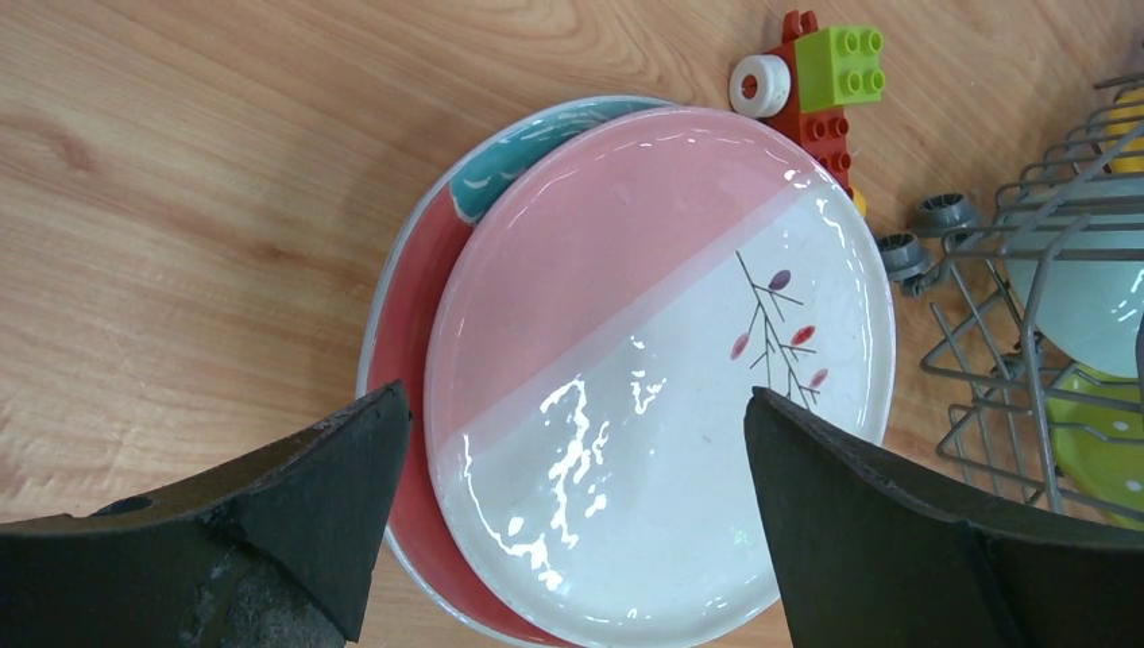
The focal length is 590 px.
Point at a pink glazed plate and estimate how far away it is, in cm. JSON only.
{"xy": [669, 277], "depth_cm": 22.1}
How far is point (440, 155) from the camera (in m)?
0.21
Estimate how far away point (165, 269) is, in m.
0.18
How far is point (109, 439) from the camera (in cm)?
17.4
